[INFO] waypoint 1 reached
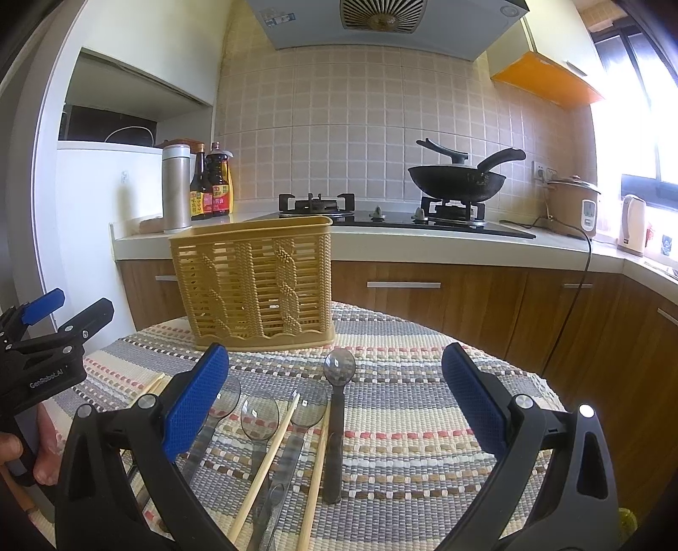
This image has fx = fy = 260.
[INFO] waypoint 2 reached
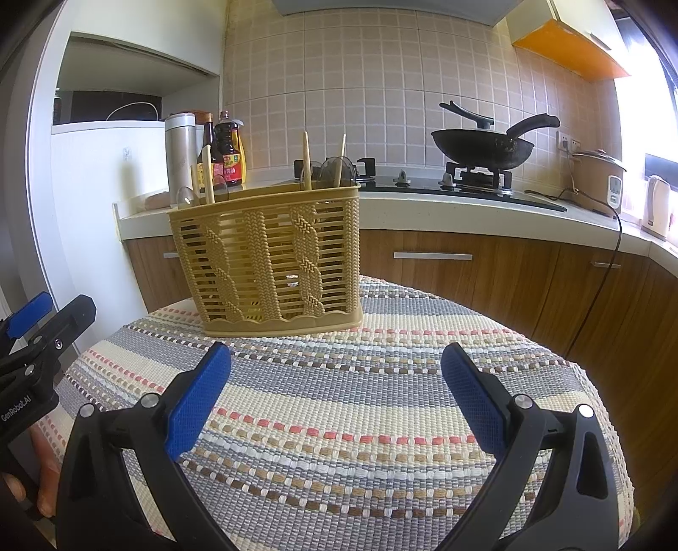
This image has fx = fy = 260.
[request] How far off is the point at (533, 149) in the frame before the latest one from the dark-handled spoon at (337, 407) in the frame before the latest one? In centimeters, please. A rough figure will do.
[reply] Approx. 135 centimeters.
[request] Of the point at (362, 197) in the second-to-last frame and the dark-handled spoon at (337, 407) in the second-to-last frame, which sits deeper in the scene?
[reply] The point at (362, 197) in the second-to-last frame.
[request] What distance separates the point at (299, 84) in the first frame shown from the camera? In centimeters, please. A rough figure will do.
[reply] Approx. 87 centimeters.
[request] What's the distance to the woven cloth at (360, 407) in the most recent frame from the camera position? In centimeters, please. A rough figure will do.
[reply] Approx. 18 centimeters.
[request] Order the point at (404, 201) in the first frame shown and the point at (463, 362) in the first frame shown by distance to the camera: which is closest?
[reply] The point at (463, 362) in the first frame shown.
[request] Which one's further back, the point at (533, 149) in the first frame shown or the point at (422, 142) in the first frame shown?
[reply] The point at (533, 149) in the first frame shown.
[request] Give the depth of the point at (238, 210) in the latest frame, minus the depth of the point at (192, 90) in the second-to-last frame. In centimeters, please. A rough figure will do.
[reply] -49 centimeters.
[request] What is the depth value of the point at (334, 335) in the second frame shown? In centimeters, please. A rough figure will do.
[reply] Approx. 27 centimeters.
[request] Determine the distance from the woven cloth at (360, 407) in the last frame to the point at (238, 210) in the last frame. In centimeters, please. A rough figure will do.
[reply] Approx. 19 centimeters.
